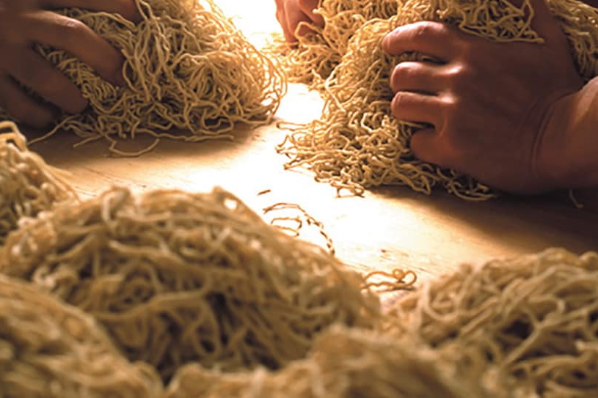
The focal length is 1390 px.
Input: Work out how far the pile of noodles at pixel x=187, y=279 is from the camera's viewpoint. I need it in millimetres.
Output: 796 mm
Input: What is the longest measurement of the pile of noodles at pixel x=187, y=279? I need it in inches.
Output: 8.7 in
